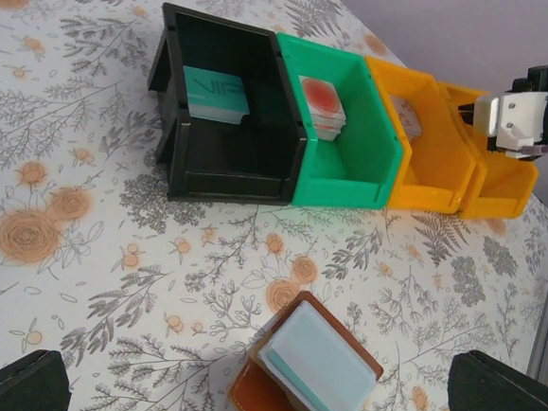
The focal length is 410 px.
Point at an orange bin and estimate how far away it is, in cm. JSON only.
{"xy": [437, 166], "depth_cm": 51.8}
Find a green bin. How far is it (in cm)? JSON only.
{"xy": [351, 165], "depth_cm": 48.2}
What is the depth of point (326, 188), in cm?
40.7
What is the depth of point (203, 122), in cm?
43.4
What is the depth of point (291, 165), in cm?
37.8
